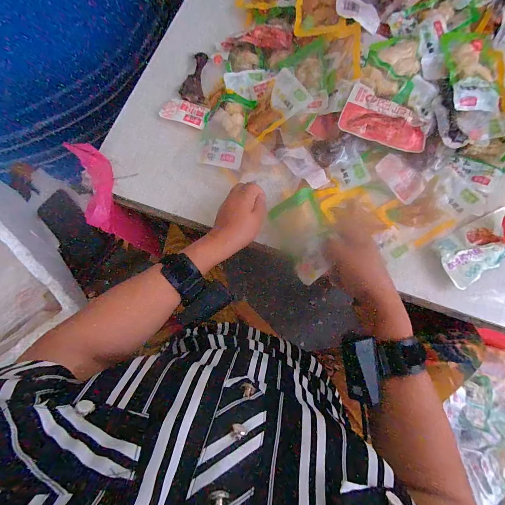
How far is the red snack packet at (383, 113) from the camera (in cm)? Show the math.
Endpoints: (343, 108), (425, 146)
True span ≈ 14.3 cm
Span in pixels = √((425 − 343)² + (146 − 108)²) = 90 px
Focal length ≈ 270 px
Depth = focal length × true span / span in pixels = 270 × 14.3 / 90 = 42.9 cm
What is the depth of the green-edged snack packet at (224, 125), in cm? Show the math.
Endpoints: (235, 93), (217, 167)
True span ≈ 12.5 cm
Span in pixels = √((235 − 217)² + (167 − 93)²) = 76 px
Depth = focal length × true span / span in pixels = 270 × 12.5 / 76 = 44.4 cm
